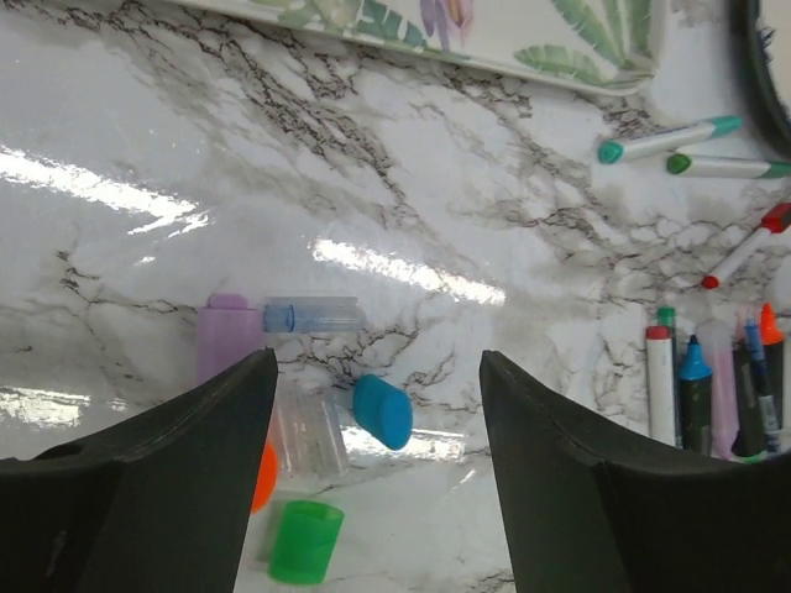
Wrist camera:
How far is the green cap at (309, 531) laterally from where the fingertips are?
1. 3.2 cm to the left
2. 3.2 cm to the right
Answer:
1
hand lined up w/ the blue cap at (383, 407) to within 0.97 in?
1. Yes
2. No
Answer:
2
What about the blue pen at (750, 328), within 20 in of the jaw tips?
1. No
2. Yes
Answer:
2
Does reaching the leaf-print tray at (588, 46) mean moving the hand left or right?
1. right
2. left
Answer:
1
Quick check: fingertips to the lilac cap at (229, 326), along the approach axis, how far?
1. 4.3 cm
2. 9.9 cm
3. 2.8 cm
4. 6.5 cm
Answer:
3
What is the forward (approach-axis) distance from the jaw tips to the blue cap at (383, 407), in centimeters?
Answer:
1.3 cm
